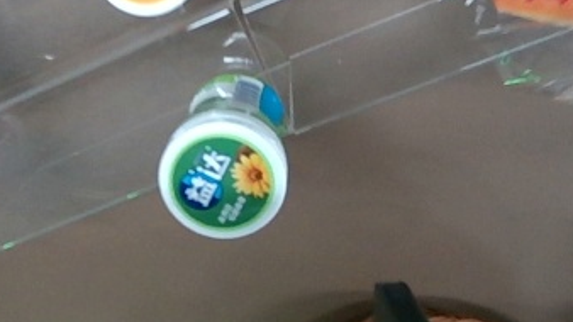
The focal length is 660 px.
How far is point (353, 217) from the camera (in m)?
0.530
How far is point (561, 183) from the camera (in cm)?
50.7
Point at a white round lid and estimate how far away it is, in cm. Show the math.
Pixel: (224, 170)
Endpoints: (158, 174), (287, 174)
Size in pixels = 287 - 158 = 129 px
True size: about 5.5 cm
Distance from the camera = focal length * true size / size in pixels = 660 * 5.5 / 129 = 28.1 cm
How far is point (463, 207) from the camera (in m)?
0.519
